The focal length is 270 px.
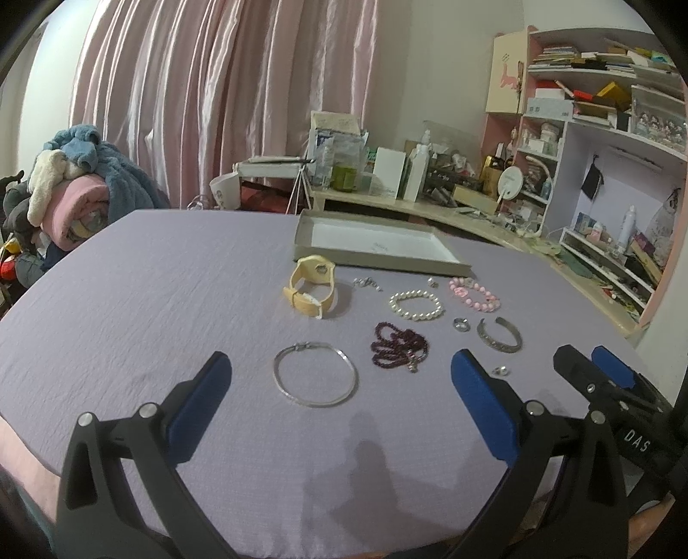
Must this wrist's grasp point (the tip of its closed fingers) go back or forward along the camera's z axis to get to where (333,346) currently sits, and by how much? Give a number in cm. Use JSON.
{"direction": "forward", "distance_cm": 11.8}

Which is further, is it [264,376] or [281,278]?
[281,278]

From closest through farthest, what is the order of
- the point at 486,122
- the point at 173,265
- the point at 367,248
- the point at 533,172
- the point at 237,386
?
1. the point at 237,386
2. the point at 173,265
3. the point at 367,248
4. the point at 533,172
5. the point at 486,122

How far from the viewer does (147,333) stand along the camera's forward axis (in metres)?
0.212

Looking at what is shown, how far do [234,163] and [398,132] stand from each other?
0.802 meters

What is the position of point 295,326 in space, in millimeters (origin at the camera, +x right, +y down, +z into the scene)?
(-49, 47, 266)

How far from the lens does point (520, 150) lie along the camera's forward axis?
3.036 feet

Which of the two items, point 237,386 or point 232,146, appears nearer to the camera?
point 237,386

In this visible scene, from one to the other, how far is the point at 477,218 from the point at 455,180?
0.872ft

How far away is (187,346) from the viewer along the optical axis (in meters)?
0.213

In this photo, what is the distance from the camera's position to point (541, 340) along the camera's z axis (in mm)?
297

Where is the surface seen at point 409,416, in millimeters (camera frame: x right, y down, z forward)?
(54, 110, 190)

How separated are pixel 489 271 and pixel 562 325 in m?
0.191

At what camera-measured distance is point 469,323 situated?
0.314 meters

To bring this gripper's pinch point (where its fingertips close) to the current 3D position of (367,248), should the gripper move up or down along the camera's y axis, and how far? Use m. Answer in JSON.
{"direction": "up", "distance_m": 0.093}

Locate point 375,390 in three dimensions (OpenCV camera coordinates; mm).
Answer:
(28, 93, 210)

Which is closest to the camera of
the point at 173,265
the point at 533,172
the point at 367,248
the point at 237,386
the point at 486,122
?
the point at 237,386

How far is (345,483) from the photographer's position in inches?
5.36

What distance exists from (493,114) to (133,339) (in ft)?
5.510

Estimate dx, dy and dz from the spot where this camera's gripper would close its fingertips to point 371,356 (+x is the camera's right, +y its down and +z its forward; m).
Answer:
(0.028, 0.037, 0.115)

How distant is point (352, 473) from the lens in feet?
0.471

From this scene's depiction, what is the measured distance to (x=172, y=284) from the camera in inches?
11.41

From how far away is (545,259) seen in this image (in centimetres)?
72.2

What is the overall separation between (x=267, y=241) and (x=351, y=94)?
993mm

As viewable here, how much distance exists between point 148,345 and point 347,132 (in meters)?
0.998

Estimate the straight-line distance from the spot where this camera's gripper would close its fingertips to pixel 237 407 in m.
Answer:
0.110

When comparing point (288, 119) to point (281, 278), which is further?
point (288, 119)
